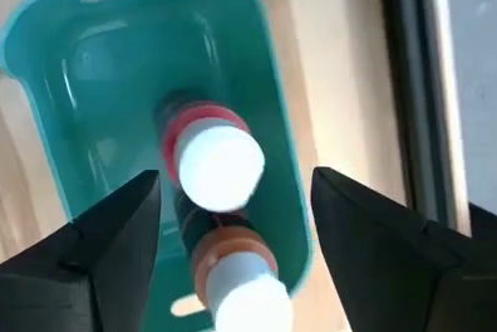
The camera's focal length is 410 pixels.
What's the offset between my fingertips and the small teal bin @ (77, 62), per axis of my own frame?
Roughly 3.0 in left, 0.4 in up and 4.4 in forward.
